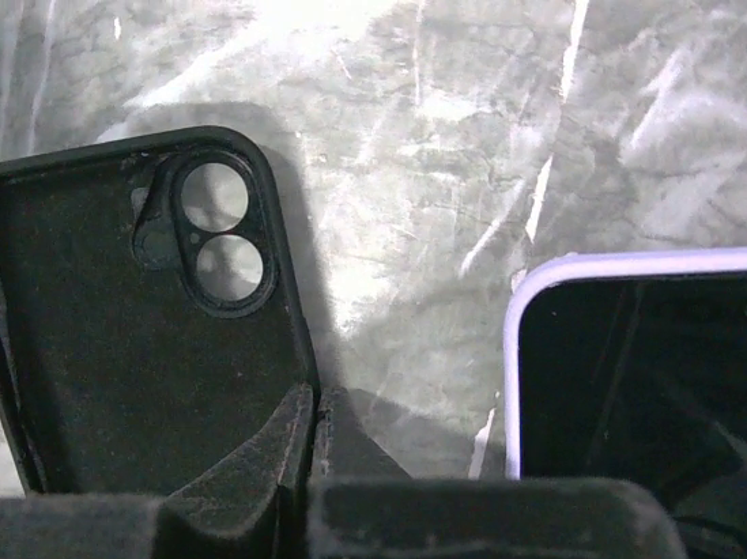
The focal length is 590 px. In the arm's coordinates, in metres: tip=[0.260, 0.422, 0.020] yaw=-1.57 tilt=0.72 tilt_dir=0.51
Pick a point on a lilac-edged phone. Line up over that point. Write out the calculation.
Lilac-edged phone: pixel (710, 395)
Spot straight below the gripper: (332, 390)
Gap right in the image ≈ 0.083 m
Gap up in the image ≈ 0.014 m
Image right, in the arm's axes = (cos(yaw), sin(yaw)) = (cos(-1.57), sin(-1.57)) = (0.001, -1.000)
Image up, in the arm's axes = (-sin(yaw), cos(yaw)) = (1.000, 0.001)
Move = gap right * image right + gap up * image up = 0.083 * (0.001, -1.000) + 0.014 * (1.000, 0.001) = (0.014, -0.083) m
Target = tip + move = (0.260, 0.422) + (0.014, -0.083) = (0.274, 0.339) m
Distance to move = sqrt(0.014^2 + (-0.083)^2) = 0.084 m
Lined up to begin with (within 0.02 m)? 0.084 >= 0.02, so no
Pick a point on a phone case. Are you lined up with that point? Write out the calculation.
Phone case: pixel (125, 367)
Spot straight below the gripper: (332, 390)
Gap right in the image ≈ -0.064 m
Gap up in the image ≈ -0.001 m
Image right, in the arm's axes = (cos(yaw), sin(yaw)) = (cos(-1.57), sin(-1.57)) = (0.001, -1.000)
Image up, in the arm's axes = (-sin(yaw), cos(yaw)) = (1.000, 0.001)
Move = gap right * image right + gap up * image up = -0.064 * (0.001, -1.000) + (-0.001) * (1.000, 0.001) = (-0.001, 0.064) m
Target = tip + move = (0.260, 0.422) + (-0.001, 0.064) = (0.259, 0.486) m
Distance to move = sqrt((-0.001)^2 + 0.064^2) = 0.064 m
Lined up (within 0.02 m)? 0.064 >= 0.02, so no
